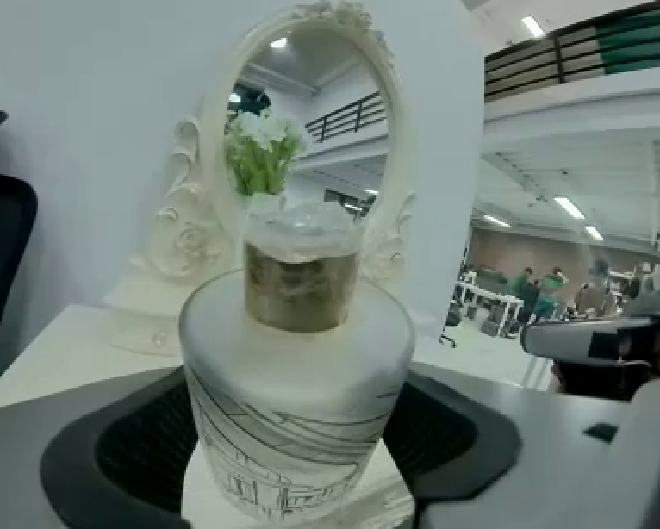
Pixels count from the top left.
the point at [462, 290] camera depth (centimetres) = 520.9
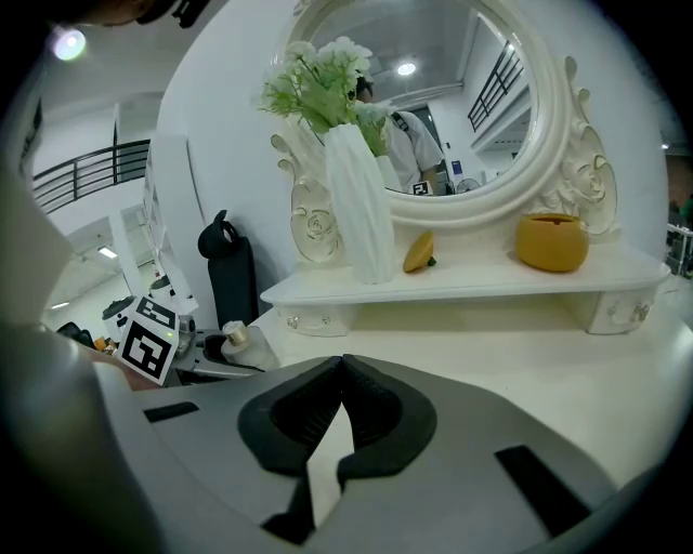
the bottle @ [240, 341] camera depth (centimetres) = 19.2
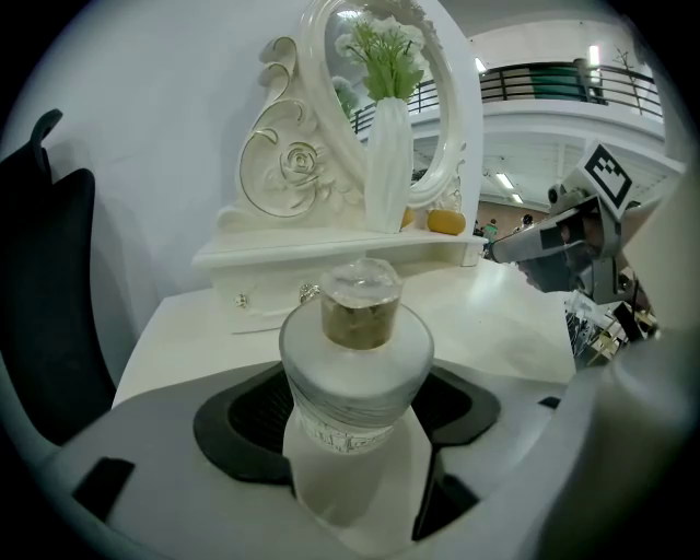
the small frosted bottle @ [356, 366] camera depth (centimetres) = 6.7
